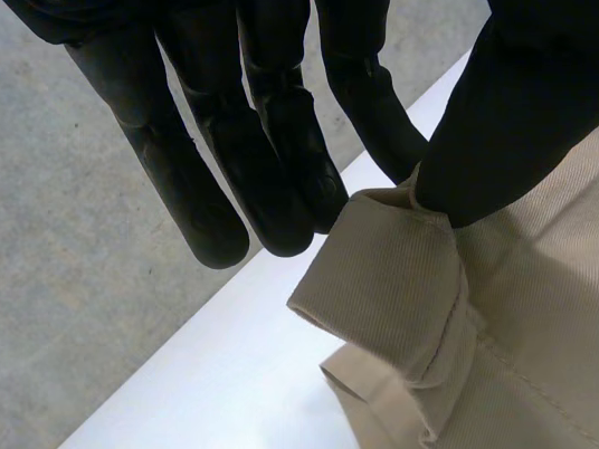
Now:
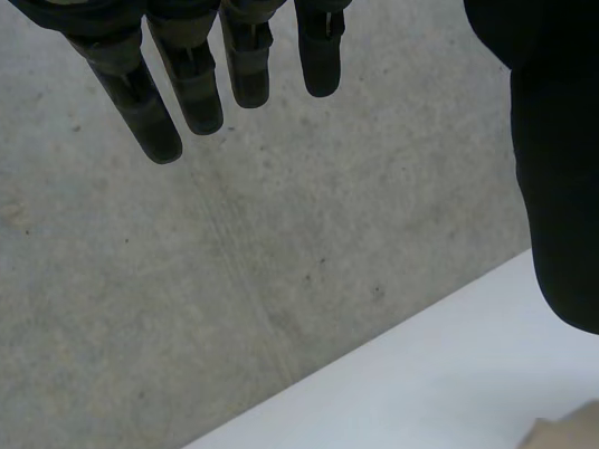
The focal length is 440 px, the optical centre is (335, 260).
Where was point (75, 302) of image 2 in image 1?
[51, 200]
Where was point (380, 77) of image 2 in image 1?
out of view
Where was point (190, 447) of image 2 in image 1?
[211, 302]
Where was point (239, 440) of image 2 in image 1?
[254, 282]
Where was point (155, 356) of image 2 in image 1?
[150, 233]
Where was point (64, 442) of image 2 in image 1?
[97, 327]
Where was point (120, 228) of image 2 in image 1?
[64, 114]
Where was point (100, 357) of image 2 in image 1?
[98, 247]
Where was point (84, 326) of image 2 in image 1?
[71, 221]
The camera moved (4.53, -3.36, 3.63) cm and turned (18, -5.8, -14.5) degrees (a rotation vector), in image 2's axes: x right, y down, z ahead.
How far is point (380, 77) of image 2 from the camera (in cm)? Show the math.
Same point in image 1: out of view, so can't triangulate
Depth by eye ~ 82.4 cm
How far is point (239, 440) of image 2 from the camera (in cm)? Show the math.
Same point in image 1: (254, 282)
Lens distortion: small
Corrected for the turn = (254, 282) rotated by (-18, 5.8, 14.5) degrees = (275, 408)
Disparity in x = 275 - 239 = 36 px
Pixels from centre = 275 - 335 = -60 px
Depth = (focal length * move right - pixels from centre * move ahead) / disparity = (440 * 4.53 - (-60) * 3.63) / 36 = (1993.2 - (-217.8)) / 36 = 2211 / 36 = 61.4 cm
